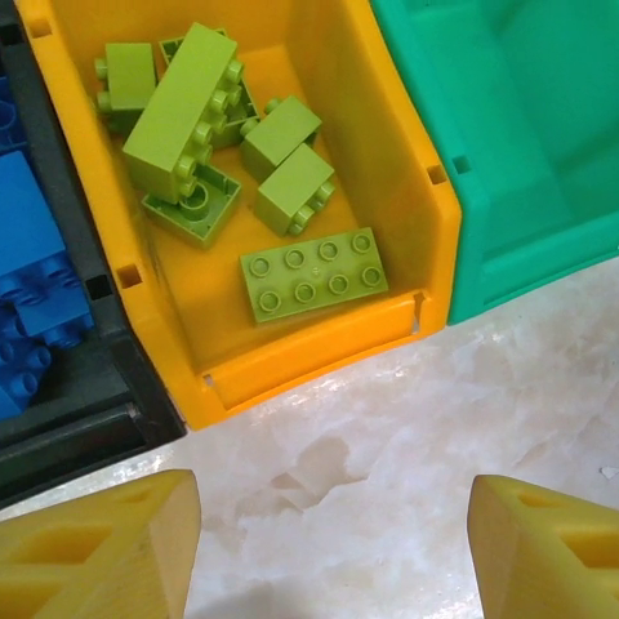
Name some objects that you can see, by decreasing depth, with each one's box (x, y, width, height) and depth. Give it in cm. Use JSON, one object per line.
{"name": "lime green toy brick", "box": [159, 28, 100, 122], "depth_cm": 23.8}
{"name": "orange plastic bin", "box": [18, 0, 442, 428], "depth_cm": 23.6}
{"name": "lime green toy brick", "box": [241, 228, 147, 94], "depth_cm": 22.9}
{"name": "lime green toy brick", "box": [142, 166, 99, 83], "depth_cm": 22.7}
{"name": "lime green toy brick", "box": [240, 95, 81, 87], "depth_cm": 22.7}
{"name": "lime green toy brick", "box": [254, 144, 81, 92], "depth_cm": 22.4}
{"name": "lime green toy brick", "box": [95, 43, 61, 92], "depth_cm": 21.5}
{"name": "blue toy brick", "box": [17, 285, 77, 63], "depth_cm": 19.5}
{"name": "lime green toy brick", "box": [123, 23, 121, 181], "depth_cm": 18.9}

